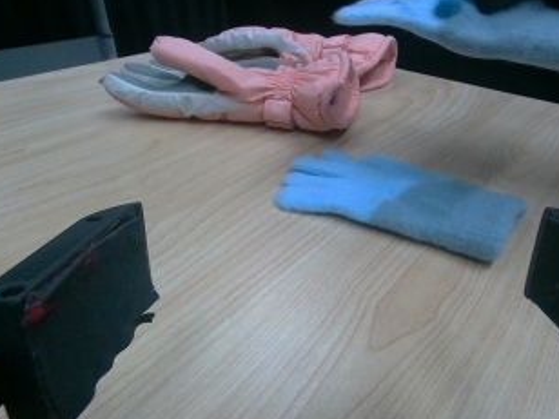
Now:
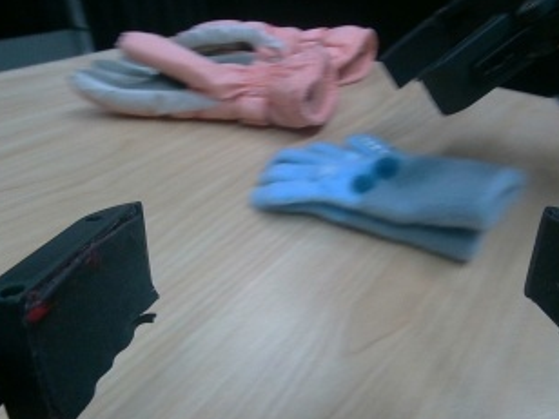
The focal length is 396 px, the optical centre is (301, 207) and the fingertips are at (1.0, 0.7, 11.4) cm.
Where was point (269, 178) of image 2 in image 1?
[295, 178]
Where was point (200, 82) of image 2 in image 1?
[227, 85]
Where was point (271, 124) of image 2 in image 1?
[295, 127]
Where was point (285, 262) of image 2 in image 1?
[311, 258]
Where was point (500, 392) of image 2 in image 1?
[523, 391]
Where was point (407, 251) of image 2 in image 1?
[432, 251]
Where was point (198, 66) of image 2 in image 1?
[225, 70]
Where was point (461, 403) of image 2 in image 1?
[485, 400]
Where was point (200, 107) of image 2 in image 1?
[227, 110]
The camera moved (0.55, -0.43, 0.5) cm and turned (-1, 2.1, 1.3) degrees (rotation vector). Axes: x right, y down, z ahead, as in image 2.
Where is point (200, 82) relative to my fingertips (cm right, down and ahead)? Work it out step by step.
Same point in image 1: (227, 85)
Lens distortion: small
Corrected for the turn = (227, 85) rotated by (1, -2.1, -1.3) degrees = (209, 78)
Shift in x = 209 - 200 = 9 px, too small to triangulate
Estimated depth ≈ 29.8 cm
Right of the camera = (x - centre x) · depth / focal length = (200 - 301) · 29.8 / 396 = -7.6 cm
Down from the camera = (y - centre y) · depth / focal length = (82 - 207) · 29.8 / 396 = -9.4 cm
From the fingertips = (right, down, depth) - fingertips = (-7.6, -9.4, 29.8) - (1.0, 0.7, 11.4) = (-8.6, -10.1, 18.4) cm
Between the fingers? no
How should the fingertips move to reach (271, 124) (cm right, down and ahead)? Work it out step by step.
Same point in image 1: (295, 127)
Lens distortion: small
Corrected for the turn = (295, 127) rotated by (1, -2.1, -1.3) degrees = (279, 120)
Shift in x = 279 - 271 = 8 px, too small to triangulate
Estimated depth ≈ 30.9 cm
Right of the camera = (x - centre x) · depth / focal length = (271 - 301) · 30.9 / 396 = -2.3 cm
Down from the camera = (y - centre y) · depth / focal length = (124 - 207) · 30.9 / 396 = -6.5 cm
From the fingertips = (right, down, depth) - fingertips = (-2.3, -6.5, 30.9) - (1.0, 0.7, 11.4) = (-3.3, -7.2, 19.5) cm
Between the fingers? no
